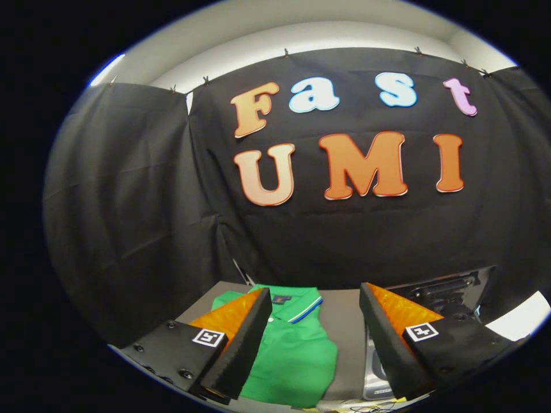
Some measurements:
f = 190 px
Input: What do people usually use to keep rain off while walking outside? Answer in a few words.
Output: An umbrella or raincoat
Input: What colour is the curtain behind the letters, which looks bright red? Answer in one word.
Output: Black
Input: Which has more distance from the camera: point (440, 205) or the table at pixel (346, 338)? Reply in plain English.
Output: It's point (440, 205).
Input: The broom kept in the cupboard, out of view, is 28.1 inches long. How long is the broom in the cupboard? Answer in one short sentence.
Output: The broom is 28.1 inches long.
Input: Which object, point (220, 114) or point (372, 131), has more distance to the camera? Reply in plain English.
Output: That would be point (220, 114).
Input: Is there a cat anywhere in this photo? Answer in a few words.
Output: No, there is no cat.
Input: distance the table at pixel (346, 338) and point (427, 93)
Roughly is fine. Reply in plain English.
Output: Looks like 117 centimetres.
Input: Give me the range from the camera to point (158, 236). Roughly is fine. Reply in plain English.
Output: 79 centimetres or so.
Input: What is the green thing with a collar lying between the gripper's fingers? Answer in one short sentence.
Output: It is a green shirt with a collar.
